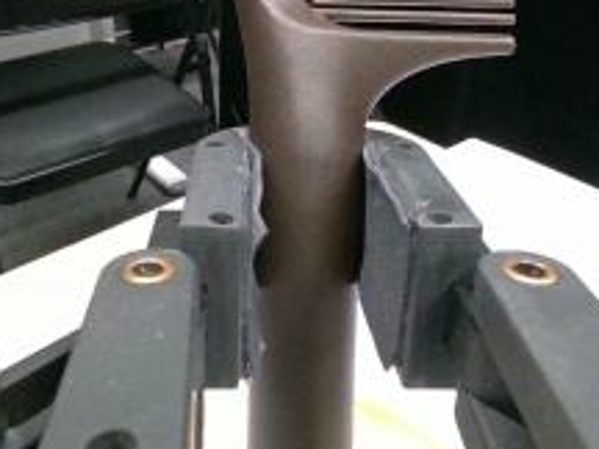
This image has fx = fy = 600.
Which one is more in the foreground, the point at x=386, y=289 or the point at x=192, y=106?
point at x=386, y=289

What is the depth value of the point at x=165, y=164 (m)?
1.582

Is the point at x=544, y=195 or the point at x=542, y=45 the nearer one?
point at x=544, y=195

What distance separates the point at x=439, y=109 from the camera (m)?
1.229

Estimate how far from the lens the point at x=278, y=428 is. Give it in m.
0.111

